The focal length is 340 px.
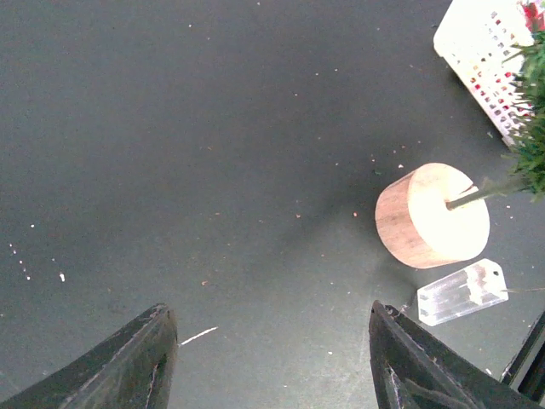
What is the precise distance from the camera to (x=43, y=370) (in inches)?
8.56

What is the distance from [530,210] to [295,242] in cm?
32.5

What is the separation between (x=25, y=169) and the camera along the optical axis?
251mm

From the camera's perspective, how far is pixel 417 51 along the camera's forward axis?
442mm

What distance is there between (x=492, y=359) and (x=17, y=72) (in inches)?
19.87

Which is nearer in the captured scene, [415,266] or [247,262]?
[247,262]

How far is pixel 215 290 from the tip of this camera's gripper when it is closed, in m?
0.18

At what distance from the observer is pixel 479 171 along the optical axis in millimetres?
407

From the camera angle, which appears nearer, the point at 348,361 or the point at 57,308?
the point at 57,308

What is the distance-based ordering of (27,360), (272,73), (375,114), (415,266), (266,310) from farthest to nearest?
(375,114)
(272,73)
(415,266)
(266,310)
(27,360)

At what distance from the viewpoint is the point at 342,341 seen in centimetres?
28.7

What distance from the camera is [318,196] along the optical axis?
324mm

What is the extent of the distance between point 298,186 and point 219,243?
9.5 centimetres

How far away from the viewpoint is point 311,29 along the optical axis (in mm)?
393

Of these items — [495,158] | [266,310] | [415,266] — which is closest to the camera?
[266,310]

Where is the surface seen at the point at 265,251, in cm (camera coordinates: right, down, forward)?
(-0.7, 3.9, 29.0)

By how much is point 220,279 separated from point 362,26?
0.36 metres

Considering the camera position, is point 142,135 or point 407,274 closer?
point 142,135

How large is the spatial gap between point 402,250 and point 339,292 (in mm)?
74

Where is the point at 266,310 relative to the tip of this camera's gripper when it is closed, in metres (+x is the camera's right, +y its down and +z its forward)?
(-0.006, 0.052, 0.180)

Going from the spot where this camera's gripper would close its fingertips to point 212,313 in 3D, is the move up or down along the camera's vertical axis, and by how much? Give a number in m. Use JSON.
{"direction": "down", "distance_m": 0.050}

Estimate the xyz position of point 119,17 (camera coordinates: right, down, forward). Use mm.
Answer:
(-147, -182, 317)

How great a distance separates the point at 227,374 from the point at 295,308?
0.07 m

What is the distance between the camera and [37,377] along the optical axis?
0.22 m

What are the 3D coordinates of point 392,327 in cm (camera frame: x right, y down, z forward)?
(2.8, 2.8, 7.8)

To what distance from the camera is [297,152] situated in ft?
1.09

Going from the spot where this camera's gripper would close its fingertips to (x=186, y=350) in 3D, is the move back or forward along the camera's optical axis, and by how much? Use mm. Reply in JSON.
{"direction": "forward", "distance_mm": 152}
